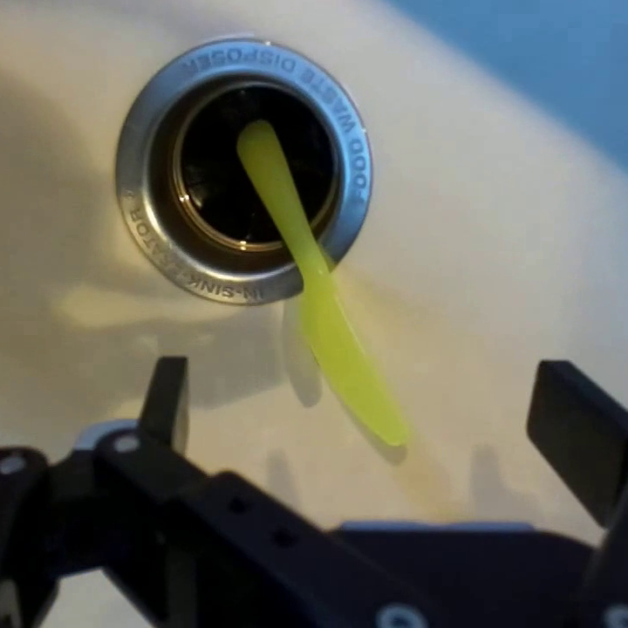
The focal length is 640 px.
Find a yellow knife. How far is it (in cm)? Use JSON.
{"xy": [342, 349], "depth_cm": 27.1}
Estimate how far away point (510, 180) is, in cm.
26.1
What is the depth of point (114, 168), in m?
0.288
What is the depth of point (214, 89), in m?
0.273
